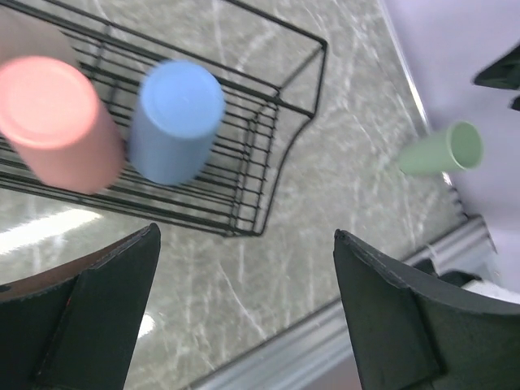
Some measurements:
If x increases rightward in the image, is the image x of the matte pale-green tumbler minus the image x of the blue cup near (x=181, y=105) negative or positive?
Positive.

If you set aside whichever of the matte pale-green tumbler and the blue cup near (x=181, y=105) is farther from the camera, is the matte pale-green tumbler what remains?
No.

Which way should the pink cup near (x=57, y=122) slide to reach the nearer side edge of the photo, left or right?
Left.

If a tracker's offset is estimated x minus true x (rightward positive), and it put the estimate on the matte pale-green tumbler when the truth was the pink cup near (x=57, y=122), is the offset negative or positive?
Positive.

